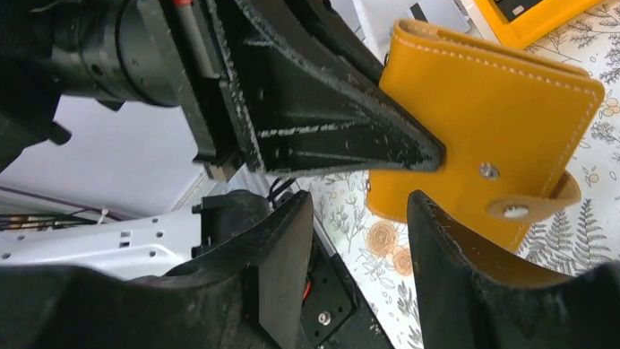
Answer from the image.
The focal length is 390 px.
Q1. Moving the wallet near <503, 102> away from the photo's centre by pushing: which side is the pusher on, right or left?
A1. left

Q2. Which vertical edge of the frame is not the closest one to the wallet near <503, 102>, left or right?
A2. left

